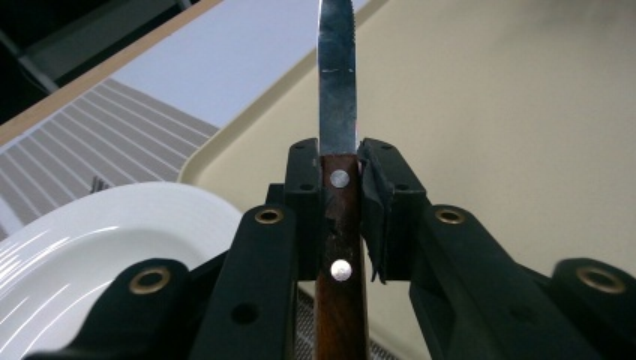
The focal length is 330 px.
knife (x, y) - (338, 98)
tray (x, y) - (527, 113)
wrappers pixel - no wrappers in this image
the surface at (386, 168) depth from viewpoint - 9.0 centimetres
depth of the surface at (152, 150) - 27.8 centimetres
